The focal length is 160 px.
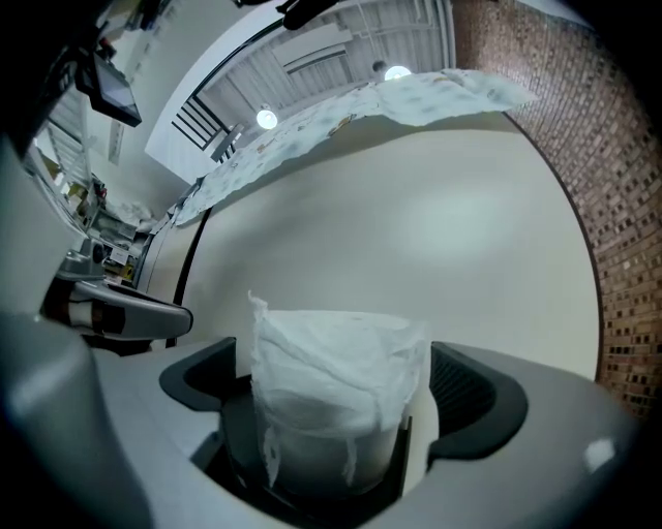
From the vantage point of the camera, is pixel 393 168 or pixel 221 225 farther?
pixel 221 225

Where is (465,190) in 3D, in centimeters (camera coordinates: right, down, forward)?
(14.9, -8.2, 13.3)

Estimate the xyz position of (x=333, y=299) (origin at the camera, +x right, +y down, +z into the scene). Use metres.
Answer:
(0.002, 0.036, 0.160)

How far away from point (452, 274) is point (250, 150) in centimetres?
74.6

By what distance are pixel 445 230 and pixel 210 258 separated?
1.549 feet

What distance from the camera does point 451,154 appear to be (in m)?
0.153

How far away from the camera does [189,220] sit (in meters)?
0.580

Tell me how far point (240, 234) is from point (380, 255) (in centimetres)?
29.1

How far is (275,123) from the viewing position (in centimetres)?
288.8

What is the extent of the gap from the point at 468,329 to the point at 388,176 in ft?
0.635

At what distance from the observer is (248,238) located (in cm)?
27.9

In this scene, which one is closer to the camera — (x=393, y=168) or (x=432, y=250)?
(x=432, y=250)

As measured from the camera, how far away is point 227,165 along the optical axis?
1.933ft

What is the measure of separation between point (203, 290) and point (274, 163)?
34.0cm

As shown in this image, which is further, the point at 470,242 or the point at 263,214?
the point at 263,214

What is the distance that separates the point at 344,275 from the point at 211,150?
3.564 m

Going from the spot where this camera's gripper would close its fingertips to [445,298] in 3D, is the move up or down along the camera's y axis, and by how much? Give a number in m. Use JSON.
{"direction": "up", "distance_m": 0.024}

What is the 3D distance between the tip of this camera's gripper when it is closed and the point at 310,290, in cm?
7.5

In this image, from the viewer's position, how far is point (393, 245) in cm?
15.2

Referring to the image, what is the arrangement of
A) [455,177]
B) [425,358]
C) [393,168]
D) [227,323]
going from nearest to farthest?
[425,358] → [455,177] → [393,168] → [227,323]

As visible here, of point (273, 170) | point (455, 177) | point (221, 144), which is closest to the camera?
point (455, 177)

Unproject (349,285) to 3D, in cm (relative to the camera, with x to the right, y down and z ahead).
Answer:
(1.8, 2.2, 15.8)

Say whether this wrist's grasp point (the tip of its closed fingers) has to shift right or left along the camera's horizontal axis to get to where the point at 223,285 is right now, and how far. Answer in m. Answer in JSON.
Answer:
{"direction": "left", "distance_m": 0.204}

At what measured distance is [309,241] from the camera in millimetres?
203

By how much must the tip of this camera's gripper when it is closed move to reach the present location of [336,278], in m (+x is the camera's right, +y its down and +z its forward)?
(0.012, -0.038, 0.061)

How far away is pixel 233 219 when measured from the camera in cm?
34.9

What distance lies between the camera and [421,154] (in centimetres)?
17.3
